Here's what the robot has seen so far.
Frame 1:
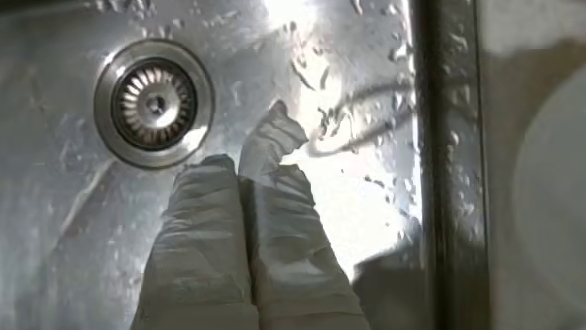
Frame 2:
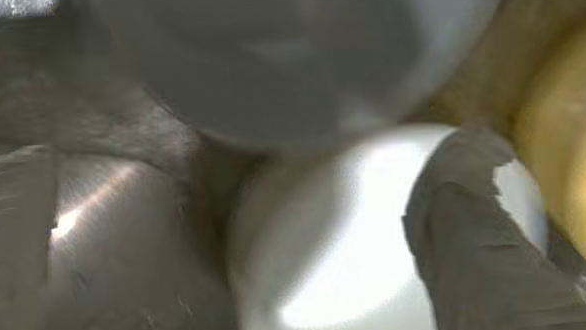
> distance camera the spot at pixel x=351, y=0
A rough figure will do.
25 centimeters.
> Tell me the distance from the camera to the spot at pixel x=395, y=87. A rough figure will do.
26 centimeters.
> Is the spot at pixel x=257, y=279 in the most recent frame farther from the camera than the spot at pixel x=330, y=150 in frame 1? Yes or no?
No.
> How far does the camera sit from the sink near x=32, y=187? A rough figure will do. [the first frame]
62 centimeters.
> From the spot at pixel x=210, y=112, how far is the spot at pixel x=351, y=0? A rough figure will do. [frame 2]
7 centimeters.
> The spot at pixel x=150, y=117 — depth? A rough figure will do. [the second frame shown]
24 centimeters.
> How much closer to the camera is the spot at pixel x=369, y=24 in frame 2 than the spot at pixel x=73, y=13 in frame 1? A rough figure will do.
35 centimeters.
